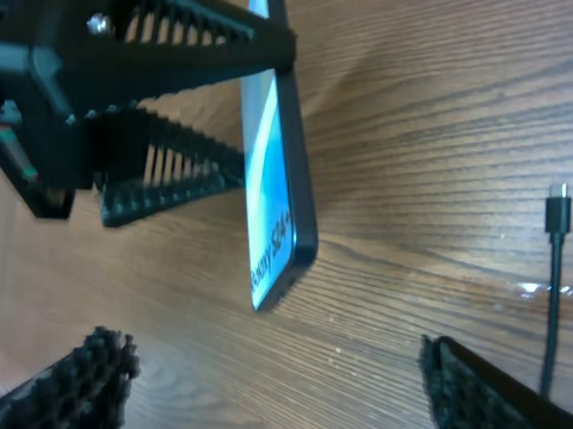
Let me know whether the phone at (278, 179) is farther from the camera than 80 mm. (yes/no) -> Yes.
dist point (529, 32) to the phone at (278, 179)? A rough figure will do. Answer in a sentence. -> The segment joining point (529, 32) and the phone at (278, 179) has a length of 206 mm.
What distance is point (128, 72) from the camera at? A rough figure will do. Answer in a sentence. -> Point (128, 72) is at a depth of 112 mm.
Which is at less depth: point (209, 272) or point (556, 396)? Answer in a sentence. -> Of point (209, 272) and point (556, 396), the shallower in depth is point (556, 396).
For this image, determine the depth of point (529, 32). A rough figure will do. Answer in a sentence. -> The estimated depth of point (529, 32) from the camera is 233 mm.
